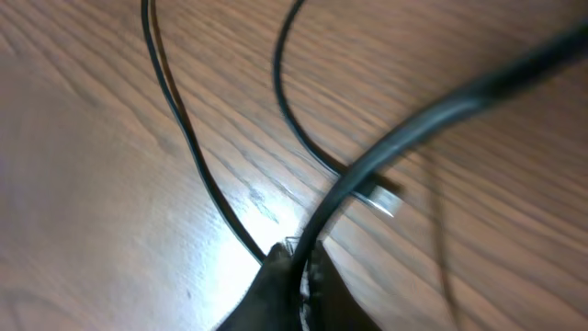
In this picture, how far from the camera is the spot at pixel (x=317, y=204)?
That's 19.4 centimeters.
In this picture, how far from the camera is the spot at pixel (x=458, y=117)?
That's 16.8 centimeters.
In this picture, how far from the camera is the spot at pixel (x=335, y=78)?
That's 18.3 centimeters.
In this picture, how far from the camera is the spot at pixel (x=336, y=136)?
That's 18.7 centimeters.
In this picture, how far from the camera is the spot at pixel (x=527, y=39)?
That's 15.5 centimeters.
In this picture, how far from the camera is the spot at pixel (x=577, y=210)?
That's 15.7 centimeters.
